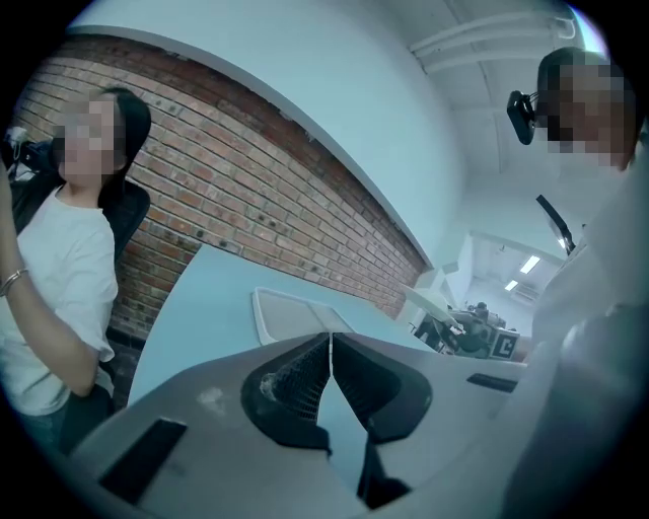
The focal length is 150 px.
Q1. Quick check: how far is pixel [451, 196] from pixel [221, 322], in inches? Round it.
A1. about 86in

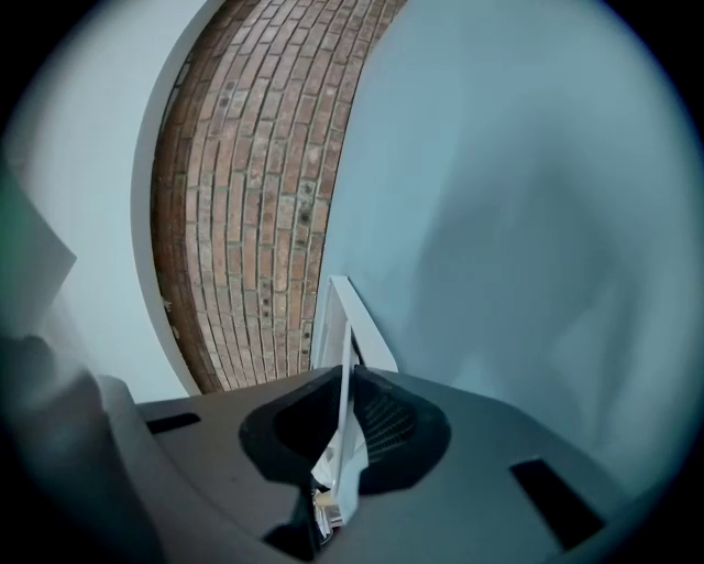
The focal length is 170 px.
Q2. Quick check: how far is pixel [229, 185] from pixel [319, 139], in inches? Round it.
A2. about 13in

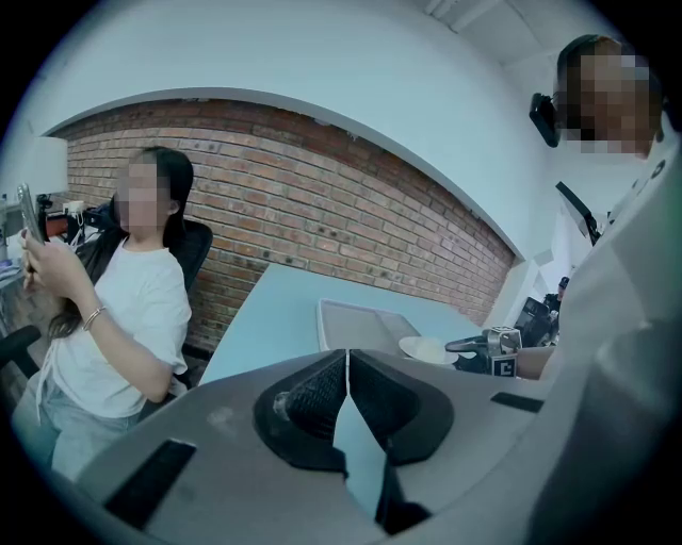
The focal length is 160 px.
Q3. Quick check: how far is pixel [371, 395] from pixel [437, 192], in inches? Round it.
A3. about 41in

